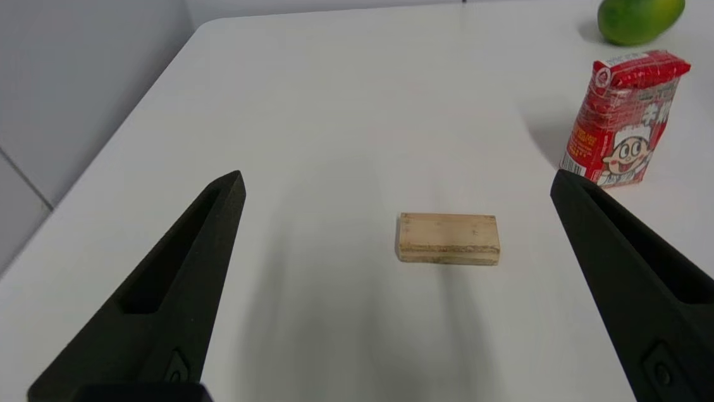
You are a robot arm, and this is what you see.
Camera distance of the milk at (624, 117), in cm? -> The milk at (624, 117) sits about 25cm away.
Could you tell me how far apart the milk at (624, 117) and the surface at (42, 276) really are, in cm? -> approx 39cm
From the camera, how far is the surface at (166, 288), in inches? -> 3in or so.
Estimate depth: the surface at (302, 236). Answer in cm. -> Around 28cm.
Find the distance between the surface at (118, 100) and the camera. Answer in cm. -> 43cm, roughly.
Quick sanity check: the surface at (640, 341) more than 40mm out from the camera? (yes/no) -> Yes
